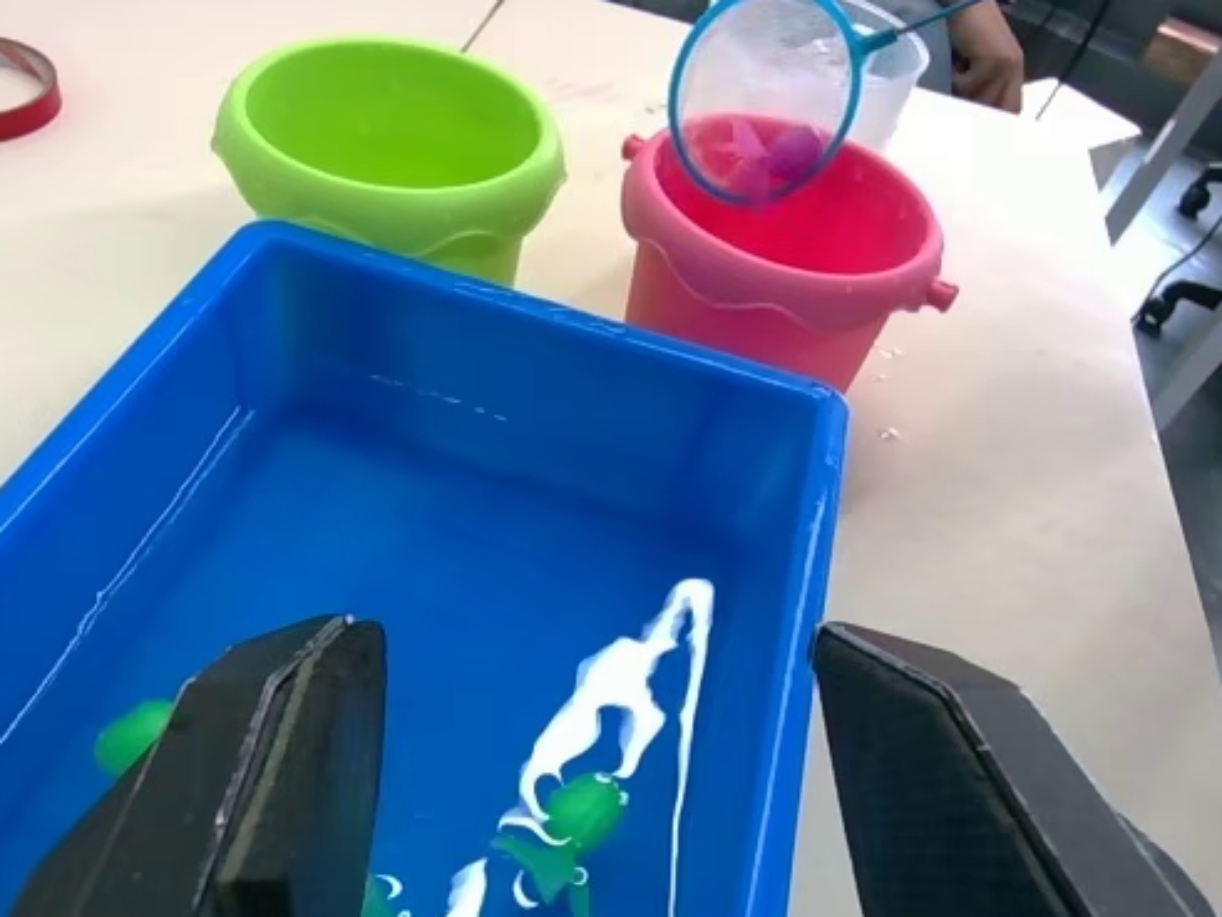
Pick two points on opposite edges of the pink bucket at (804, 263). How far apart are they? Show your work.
True size ≈ 10.2 cm
Endpoints: (637, 253), (937, 272)
Apparent size = √((937 − 637)² + (272 − 253)²) = 301 px
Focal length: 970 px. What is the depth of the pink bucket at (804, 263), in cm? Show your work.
Depth = focal length × true size / apparent size = 970 × 10.2 / 301 = 32.9 cm
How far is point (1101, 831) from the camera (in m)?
0.06
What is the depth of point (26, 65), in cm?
48.1
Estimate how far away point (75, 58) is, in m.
0.51
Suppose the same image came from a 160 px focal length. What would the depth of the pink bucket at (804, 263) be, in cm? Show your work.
Depth = focal length × true size / apparent size = 160 × 10.2 / 301 = 5.4 cm
